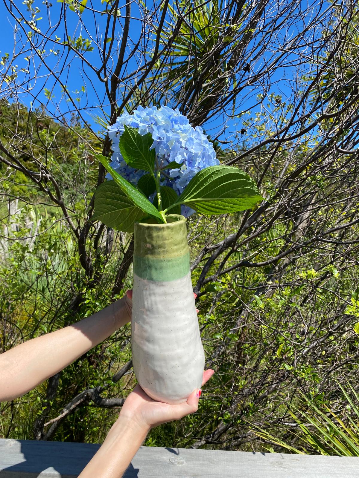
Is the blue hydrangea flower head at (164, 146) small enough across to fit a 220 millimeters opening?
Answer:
Yes.
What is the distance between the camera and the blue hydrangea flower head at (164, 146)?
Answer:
626 millimeters.
